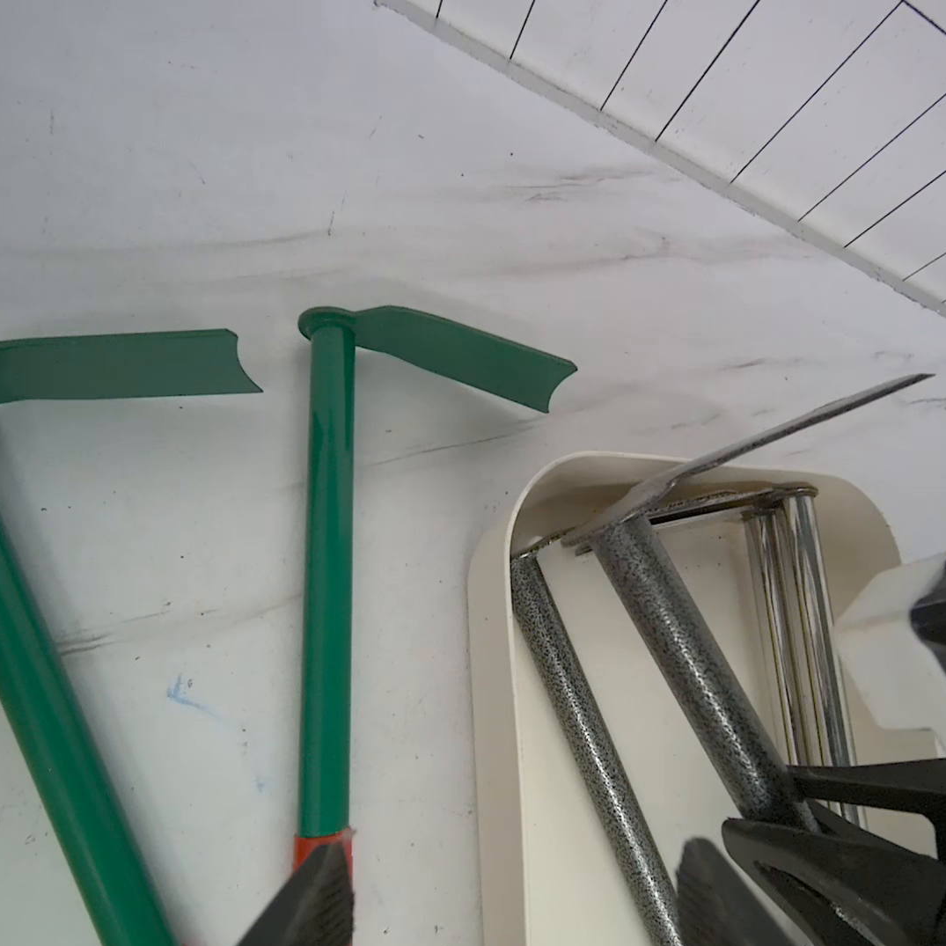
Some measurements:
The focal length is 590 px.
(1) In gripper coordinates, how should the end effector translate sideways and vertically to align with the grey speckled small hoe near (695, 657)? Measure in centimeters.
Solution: Right by 7.1 centimeters; down by 4.2 centimeters.
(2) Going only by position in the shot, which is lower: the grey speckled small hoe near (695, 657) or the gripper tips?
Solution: The gripper tips.
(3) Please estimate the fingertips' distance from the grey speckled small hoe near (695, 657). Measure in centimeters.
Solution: 13.2 centimeters.
